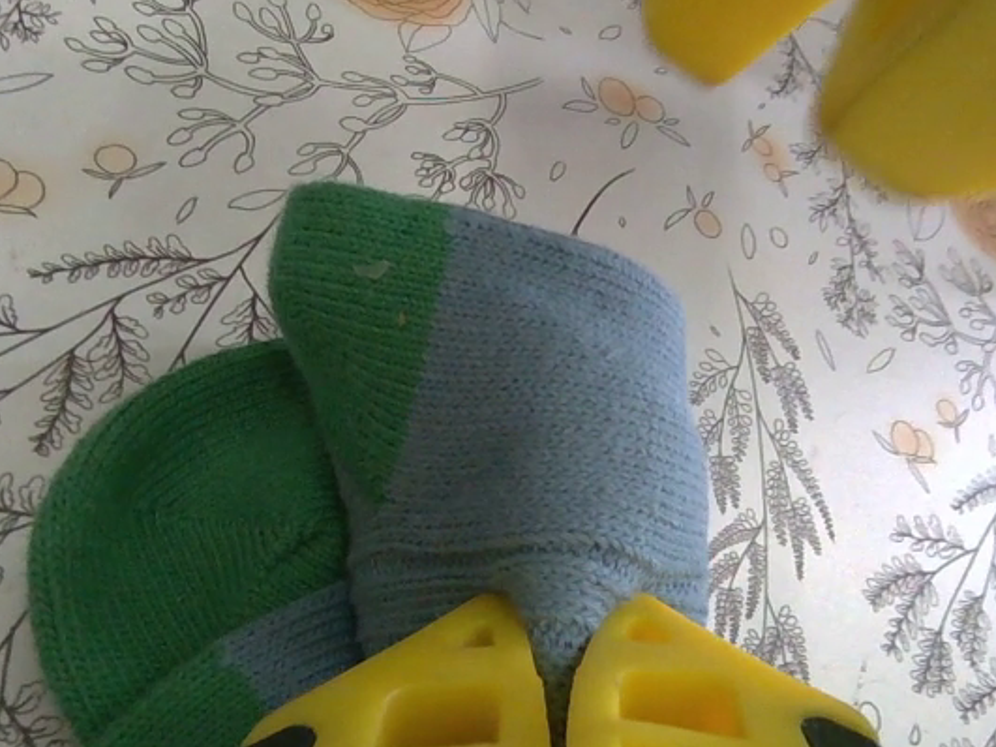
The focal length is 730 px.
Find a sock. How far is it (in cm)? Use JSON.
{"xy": [492, 363], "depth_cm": 9.5}
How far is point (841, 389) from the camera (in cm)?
18.2
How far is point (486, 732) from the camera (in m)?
0.073
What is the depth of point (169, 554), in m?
0.106
